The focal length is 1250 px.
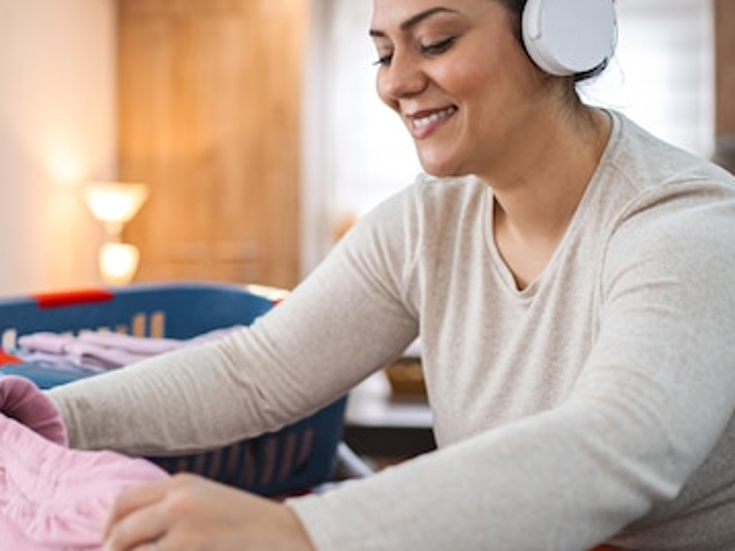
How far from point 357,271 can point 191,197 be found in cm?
458

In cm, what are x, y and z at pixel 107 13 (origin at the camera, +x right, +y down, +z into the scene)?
(-121, -122, 583)

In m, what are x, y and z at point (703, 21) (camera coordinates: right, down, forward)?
(1.54, -1.17, 5.77)

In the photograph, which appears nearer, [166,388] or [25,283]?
[166,388]

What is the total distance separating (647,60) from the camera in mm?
5824

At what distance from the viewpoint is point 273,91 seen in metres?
5.69

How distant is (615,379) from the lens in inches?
32.4

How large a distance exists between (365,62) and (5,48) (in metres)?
1.87

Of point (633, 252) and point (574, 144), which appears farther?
point (574, 144)

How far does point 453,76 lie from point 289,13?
4662 mm

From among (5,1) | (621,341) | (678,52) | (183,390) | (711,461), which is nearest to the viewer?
(621,341)

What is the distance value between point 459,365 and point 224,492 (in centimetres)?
51

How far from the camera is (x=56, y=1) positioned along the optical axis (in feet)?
17.4

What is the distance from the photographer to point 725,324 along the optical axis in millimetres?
886

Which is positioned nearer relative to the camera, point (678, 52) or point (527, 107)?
point (527, 107)

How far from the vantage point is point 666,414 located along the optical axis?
0.82 m

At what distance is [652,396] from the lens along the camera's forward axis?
32.2 inches

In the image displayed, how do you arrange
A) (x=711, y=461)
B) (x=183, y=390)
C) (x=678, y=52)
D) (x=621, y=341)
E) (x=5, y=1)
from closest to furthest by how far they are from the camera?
(x=621, y=341) < (x=711, y=461) < (x=183, y=390) < (x=5, y=1) < (x=678, y=52)

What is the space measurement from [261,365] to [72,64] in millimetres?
4448

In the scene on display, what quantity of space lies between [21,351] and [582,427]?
52.6 inches

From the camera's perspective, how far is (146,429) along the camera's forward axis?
1232mm

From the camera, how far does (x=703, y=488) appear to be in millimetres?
1089

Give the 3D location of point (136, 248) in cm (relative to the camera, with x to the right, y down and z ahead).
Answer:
(-108, -12, 582)
